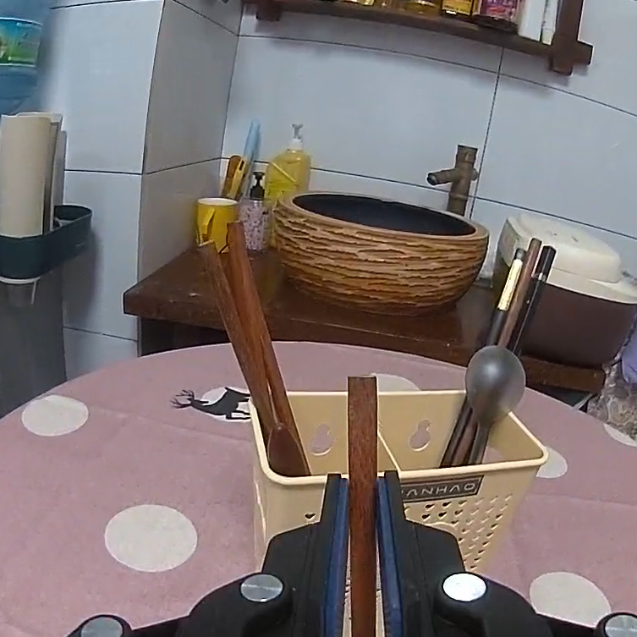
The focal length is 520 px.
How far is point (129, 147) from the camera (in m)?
0.732
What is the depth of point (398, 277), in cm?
77.8
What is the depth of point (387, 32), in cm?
98.4
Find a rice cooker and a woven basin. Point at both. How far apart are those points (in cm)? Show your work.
Rice cooker: at (590, 301), depth ~ 70.1 cm
Woven basin: at (354, 251), depth ~ 76.1 cm
Offset in the image plane ~ 35.0 cm
Depth offset = 76.1 - 70.1 = 6.0 cm
Total distance = sqrt(offset in the image plane**2 + depth offset**2) = sqrt(35.0**2 + 6.0**2) = 35.5 cm
